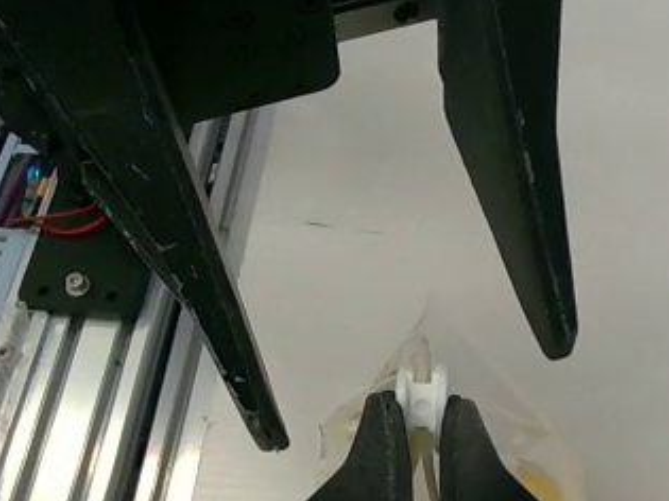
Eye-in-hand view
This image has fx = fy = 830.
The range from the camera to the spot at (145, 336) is 0.489m.
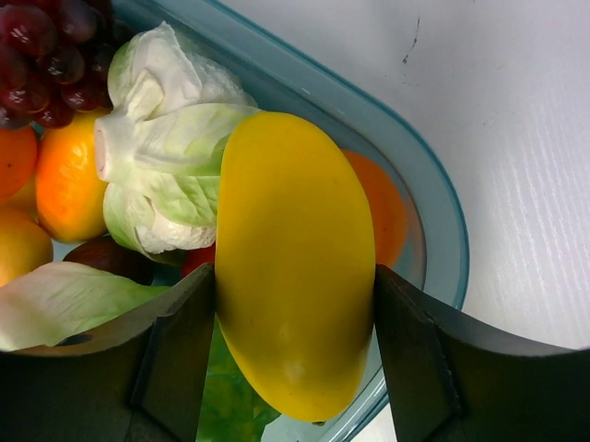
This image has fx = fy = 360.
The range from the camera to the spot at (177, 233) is 0.173m.
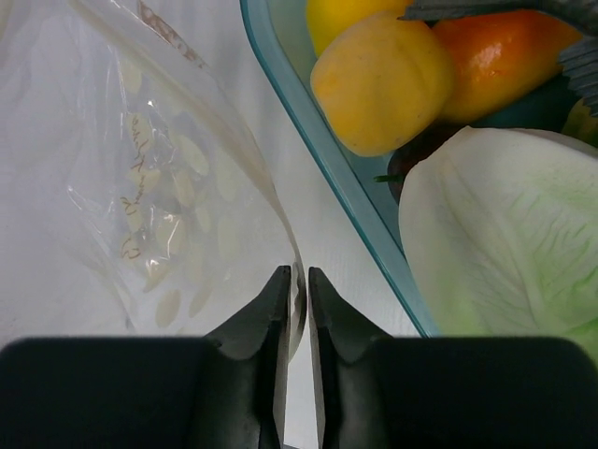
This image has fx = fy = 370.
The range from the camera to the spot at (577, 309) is 0.112m.
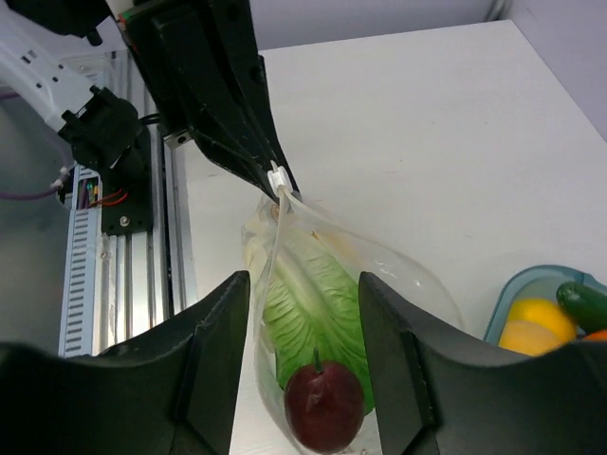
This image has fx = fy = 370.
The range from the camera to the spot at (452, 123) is 0.639m.
